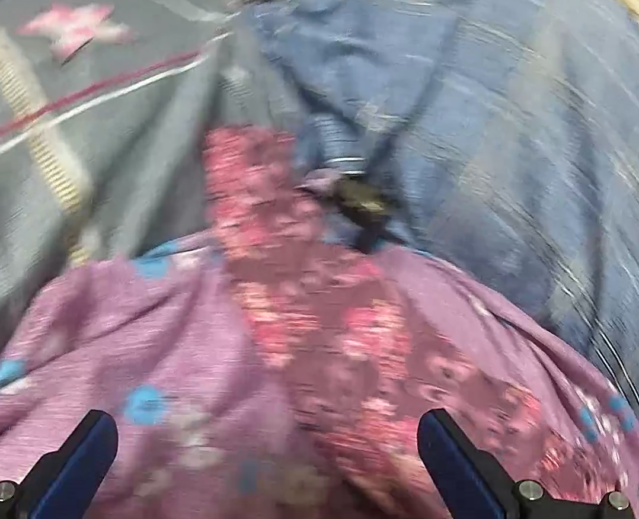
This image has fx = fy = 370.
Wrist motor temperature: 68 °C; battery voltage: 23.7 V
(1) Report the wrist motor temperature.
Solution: 68 °C
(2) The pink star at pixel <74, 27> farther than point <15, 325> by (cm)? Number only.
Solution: 5.6
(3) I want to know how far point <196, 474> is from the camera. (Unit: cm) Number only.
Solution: 12.4
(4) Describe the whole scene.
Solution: A purple fabric with blue and pale spots lies in front, with a maroon and pink floral piece across it. Behind them are a blue checked cloth and a grey cloth with stripes and a pink star. Two dark gripper fingers reach in from the bottom, and the image is slightly blurry.
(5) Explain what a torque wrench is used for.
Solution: A torque wrench is used to tighten a bolt or nut to a specific torque.
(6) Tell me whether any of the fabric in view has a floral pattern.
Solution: Yes, there is fabric with a floral pattern in view.
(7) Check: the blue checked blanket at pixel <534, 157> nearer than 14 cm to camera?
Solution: nope
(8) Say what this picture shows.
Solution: The picture shows several overlapping patterned fabrics in purple, maroon, blue and grey, with two gripper fingers at the bottom edge.
